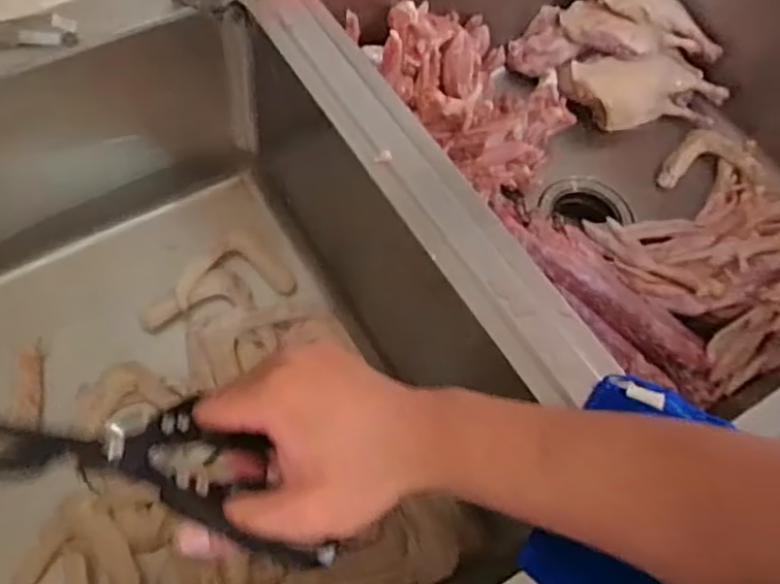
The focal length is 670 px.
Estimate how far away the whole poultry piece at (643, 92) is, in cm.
84.0
